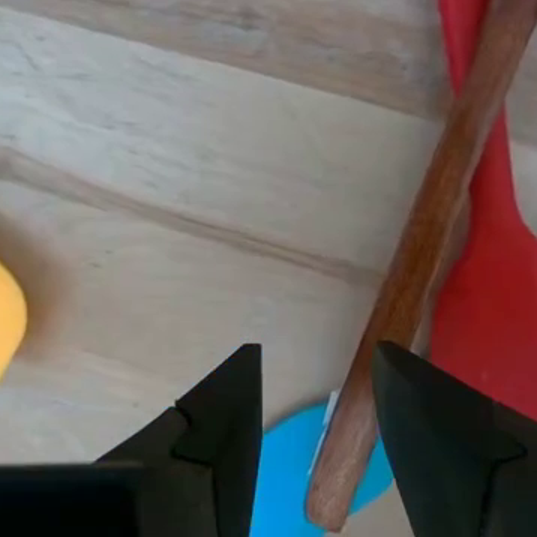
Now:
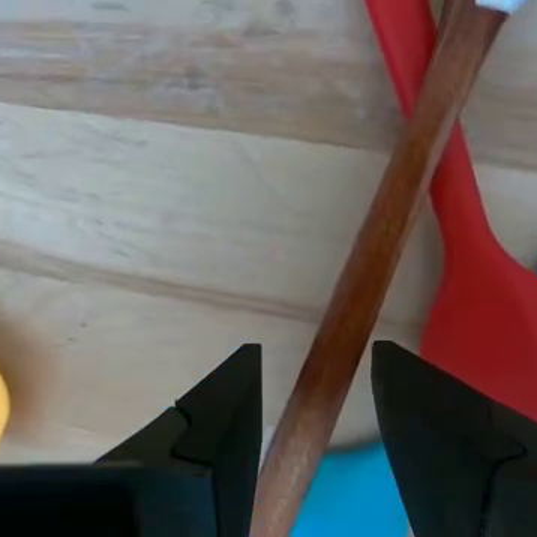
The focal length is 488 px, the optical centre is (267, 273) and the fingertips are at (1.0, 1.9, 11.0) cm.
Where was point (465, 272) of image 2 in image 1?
[490, 242]
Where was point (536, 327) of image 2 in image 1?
out of view
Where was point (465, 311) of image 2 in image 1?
[485, 279]
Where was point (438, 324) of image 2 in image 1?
[455, 297]
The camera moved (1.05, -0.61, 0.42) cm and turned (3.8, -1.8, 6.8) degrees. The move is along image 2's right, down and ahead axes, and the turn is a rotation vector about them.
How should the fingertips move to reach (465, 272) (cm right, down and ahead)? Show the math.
In image 1: (490, 242)
Lens distortion: small
Corrected for the turn = (490, 242) rotated by (-3.8, 1.8, -6.8) degrees = (504, 247)
Parallax in x = 504 − 465 = 39 px
Pixels from centre = 504 − 267 = 237 px
Depth = (focal length × move right − pixels from centre × move ahead) ÷ parallax = (488 × 1.05 − 237 × 0.42) ÷ 39 = (512.4 − 99.54) ÷ 39 = 412.86 ÷ 39 = 10.6 cm
Right of the camera = (x − centre x) × depth ÷ focal length = (465 − 267) × 10.6 ÷ 488 = 4.3 cm
Down from the camera = (y − centre y) × depth ÷ focal length = (272 − 273) × 10.6 ÷ 488 = 0.0 cm
Offset = (right, down, depth) − fingertips = (4.3, 0.0, 10.6) − (1.0, 1.9, 11.0) = (3.3, -1.9, -0.4) cm
Is that point where the fingertips would close? no
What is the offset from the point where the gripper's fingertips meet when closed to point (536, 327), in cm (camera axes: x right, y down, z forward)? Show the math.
In image 1: out of view, so can't triangulate
Depth by eye ≈ 10.7 cm
Right of the camera = (x − centre x) × depth ÷ focal length = (536 − 267) × 10.7 ÷ 488 = 5.9 cm
Down from the camera = (y − centre y) × depth ÷ focal length = (327 − 273) × 10.7 ÷ 488 = 1.2 cm
Offset = (right, down, depth) − fingertips = (5.9, 1.2, 10.7) − (1.0, 1.9, 11.0) = (4.9, -0.7, -0.3) cm
Is that point where the fingertips would close? maybe
